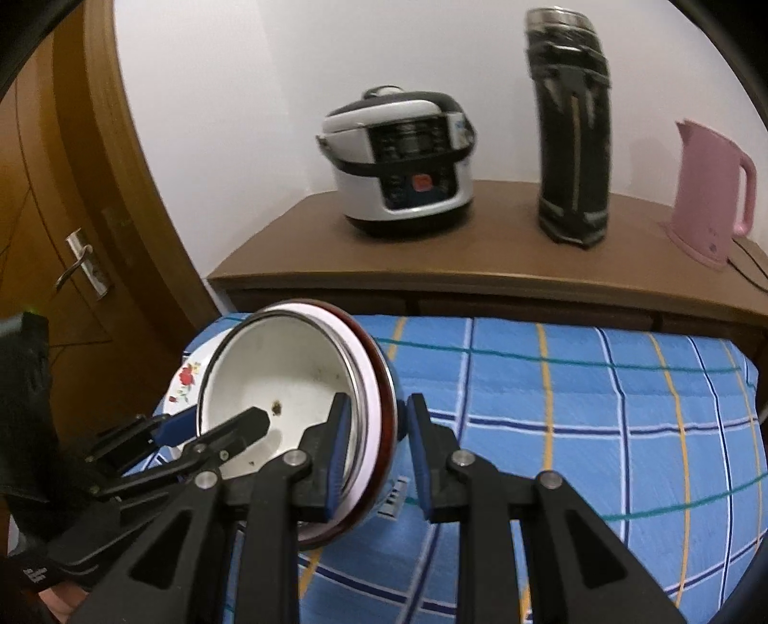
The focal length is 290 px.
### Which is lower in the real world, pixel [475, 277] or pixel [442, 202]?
pixel [475, 277]

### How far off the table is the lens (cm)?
22.8

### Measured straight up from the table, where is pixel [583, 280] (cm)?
4.1

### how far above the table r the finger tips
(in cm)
11.5

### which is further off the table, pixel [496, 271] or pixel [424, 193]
pixel [424, 193]

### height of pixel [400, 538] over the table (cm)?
0.0

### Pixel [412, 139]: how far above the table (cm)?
17.9

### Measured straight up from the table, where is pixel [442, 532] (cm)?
0.0

